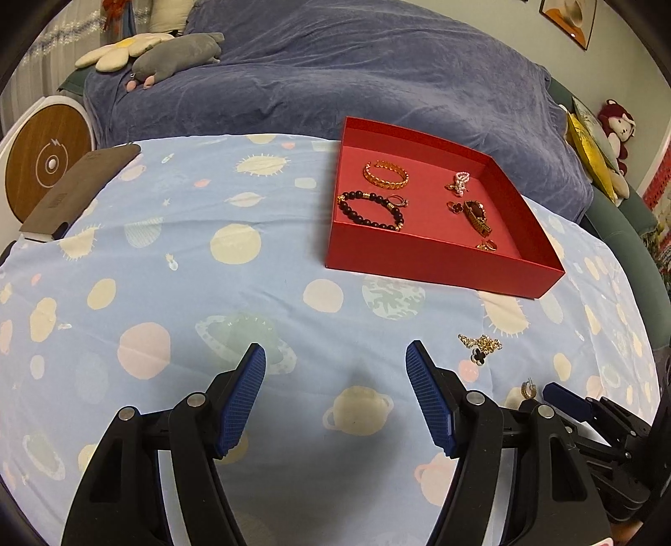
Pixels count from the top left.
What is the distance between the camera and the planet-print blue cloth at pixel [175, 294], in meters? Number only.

0.173

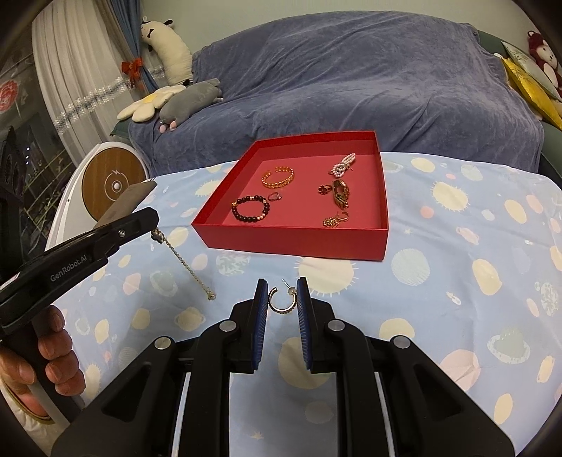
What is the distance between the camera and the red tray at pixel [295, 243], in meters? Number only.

0.236

